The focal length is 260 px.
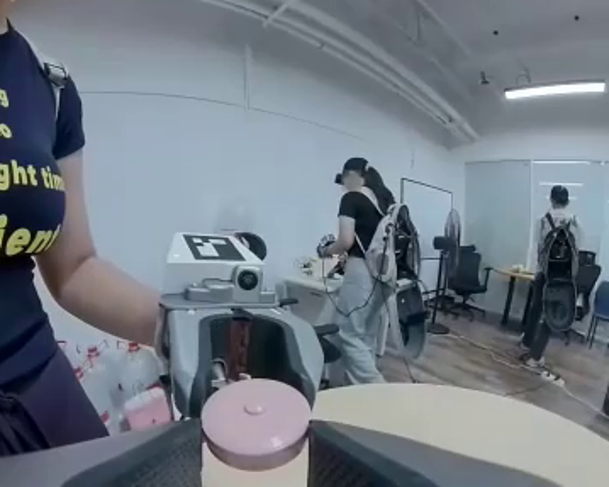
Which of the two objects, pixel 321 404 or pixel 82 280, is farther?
pixel 321 404

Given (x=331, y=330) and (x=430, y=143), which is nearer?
(x=331, y=330)

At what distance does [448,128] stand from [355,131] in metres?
1.709

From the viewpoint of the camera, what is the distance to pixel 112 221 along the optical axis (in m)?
1.353

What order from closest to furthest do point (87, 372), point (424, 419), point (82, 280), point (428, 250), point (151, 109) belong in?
point (82, 280) < point (424, 419) < point (87, 372) < point (151, 109) < point (428, 250)

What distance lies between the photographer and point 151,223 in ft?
4.969

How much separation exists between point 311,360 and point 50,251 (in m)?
0.364

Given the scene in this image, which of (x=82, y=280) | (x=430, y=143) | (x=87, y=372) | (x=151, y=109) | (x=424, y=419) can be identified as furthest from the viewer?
(x=430, y=143)

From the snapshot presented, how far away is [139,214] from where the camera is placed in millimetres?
1464

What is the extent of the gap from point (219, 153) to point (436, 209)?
2636mm

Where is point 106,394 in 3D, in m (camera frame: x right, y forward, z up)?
(-1.091, 0.985, -0.809)

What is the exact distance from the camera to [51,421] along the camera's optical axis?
0.381 ft

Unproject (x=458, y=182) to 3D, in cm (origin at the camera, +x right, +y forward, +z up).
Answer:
(252.8, 406.4, 105.8)

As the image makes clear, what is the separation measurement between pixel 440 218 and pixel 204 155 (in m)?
2.850

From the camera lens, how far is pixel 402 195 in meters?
2.766

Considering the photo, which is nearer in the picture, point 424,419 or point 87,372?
point 424,419

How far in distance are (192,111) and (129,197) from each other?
77.9 centimetres

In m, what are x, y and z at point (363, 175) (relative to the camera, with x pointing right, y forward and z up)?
(0.352, 1.541, 0.403)

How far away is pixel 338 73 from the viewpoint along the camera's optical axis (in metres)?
2.654

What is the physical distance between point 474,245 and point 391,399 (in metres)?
4.123

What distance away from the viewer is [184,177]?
1.658 m

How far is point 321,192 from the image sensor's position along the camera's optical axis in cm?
244.9

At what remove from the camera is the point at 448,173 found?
13.493ft
